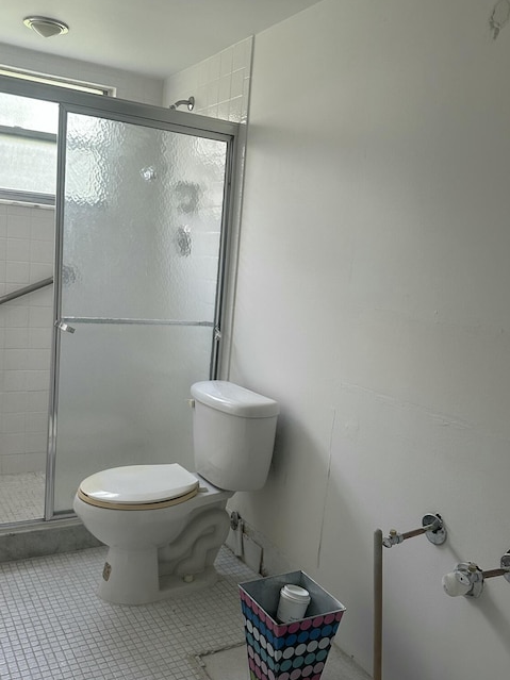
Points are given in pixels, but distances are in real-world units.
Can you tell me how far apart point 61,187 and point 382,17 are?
1336 mm

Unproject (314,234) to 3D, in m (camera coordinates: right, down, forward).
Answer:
(0.22, -0.39, 2.40)

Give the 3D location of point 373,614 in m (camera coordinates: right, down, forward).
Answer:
(0.38, 0.88, 2.07)

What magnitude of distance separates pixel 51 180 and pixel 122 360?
1.29 meters

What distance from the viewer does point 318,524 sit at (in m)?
2.35

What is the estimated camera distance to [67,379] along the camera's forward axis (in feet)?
8.95

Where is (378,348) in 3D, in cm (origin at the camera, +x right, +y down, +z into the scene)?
(39, 3, 207)

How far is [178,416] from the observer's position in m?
3.04

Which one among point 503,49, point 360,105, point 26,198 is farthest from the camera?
point 26,198

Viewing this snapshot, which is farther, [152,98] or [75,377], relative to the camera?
[152,98]

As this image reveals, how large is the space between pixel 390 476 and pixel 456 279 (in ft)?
2.11

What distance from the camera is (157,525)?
2.34 metres

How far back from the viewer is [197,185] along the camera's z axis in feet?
9.62

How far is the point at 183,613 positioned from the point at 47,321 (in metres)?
1.84

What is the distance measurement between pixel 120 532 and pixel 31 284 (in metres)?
1.71

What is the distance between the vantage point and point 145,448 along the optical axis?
2.97 m

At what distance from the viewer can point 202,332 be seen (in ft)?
9.95

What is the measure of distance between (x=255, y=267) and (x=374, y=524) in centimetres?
121

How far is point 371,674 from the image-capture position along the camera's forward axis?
2.09 meters

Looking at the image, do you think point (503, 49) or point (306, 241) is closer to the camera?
point (503, 49)

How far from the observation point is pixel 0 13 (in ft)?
9.18

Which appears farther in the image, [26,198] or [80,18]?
[26,198]

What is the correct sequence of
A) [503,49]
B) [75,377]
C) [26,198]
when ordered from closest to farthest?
[503,49], [75,377], [26,198]
